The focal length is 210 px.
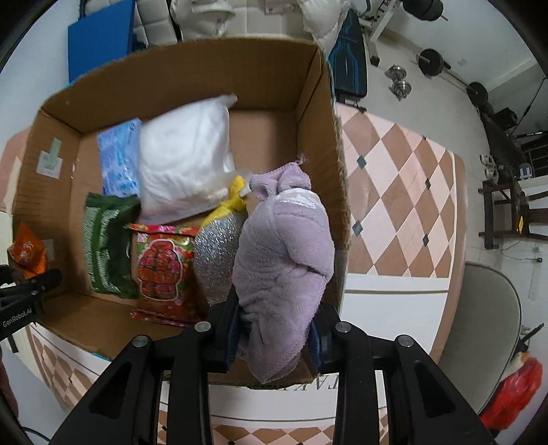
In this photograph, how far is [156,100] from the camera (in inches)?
6.50

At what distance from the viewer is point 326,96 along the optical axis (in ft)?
0.398

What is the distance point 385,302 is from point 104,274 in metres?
0.309

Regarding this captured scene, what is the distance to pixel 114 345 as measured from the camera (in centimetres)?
12.7

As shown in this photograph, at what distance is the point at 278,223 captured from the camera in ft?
0.266

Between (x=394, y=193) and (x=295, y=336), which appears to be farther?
(x=394, y=193)

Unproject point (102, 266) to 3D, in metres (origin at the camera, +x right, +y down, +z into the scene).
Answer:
(-0.157, 0.032, 0.146)

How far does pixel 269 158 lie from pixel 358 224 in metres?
0.121

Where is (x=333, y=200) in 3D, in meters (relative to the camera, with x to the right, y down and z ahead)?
(0.039, -0.021, 0.132)

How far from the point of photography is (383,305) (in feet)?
0.733

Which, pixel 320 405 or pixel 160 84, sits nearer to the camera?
pixel 160 84

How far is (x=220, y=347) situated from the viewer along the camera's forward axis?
6.6 centimetres

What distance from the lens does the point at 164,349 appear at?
0.063 m

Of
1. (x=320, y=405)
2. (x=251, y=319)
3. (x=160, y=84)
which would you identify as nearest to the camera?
(x=251, y=319)

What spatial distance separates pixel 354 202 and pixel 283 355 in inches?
7.48

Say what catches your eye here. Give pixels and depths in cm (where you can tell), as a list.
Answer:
- rolled lilac towel (284, 257): 8.2 cm
- grey chair (486, 325)
- white coat (212, 13)

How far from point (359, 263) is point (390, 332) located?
113mm

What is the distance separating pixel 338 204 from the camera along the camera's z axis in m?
0.126
